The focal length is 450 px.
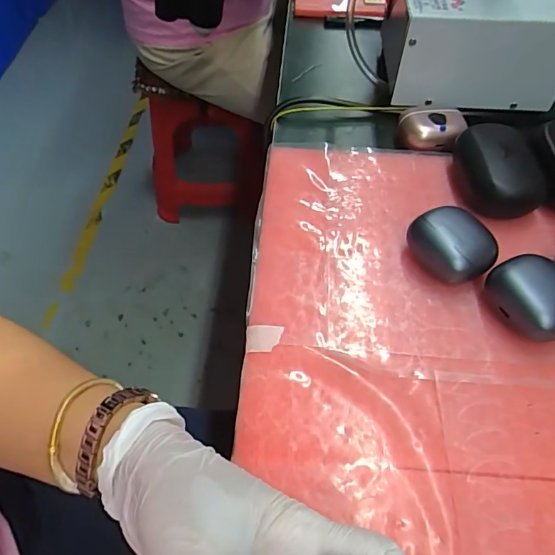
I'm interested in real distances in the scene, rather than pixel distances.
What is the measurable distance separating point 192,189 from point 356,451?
1.085 metres

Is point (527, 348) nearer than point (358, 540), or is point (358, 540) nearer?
point (358, 540)

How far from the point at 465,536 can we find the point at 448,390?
7.7cm

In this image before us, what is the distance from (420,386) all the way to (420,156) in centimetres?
21.8

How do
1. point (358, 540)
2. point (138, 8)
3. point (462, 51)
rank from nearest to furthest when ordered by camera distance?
point (358, 540) < point (462, 51) < point (138, 8)

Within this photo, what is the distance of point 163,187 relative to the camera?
1284 mm

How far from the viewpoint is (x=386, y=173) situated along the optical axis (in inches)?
15.16

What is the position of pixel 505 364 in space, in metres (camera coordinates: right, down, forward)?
(0.142, 0.054, 0.284)

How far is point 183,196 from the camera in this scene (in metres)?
1.271

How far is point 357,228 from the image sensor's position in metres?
0.347

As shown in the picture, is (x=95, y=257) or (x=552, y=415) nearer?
(x=552, y=415)

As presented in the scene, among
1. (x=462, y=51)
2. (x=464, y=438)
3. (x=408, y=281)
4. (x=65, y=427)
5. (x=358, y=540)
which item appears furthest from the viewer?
(x=462, y=51)

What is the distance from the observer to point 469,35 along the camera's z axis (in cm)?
38.1

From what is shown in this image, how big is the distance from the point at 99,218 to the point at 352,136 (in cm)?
106.2

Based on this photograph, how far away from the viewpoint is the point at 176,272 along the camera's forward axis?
1242 millimetres

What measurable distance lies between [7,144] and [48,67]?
0.385 meters

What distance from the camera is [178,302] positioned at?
115.7 cm

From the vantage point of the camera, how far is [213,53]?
876 mm

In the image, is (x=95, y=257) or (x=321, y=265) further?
(x=95, y=257)

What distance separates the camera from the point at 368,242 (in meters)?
0.339

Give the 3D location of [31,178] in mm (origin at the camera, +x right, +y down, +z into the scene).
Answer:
(-885, -355, 1635)

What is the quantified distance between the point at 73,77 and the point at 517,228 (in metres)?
1.925

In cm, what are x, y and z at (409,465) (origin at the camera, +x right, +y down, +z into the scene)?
(7.2, 10.3, 24.8)
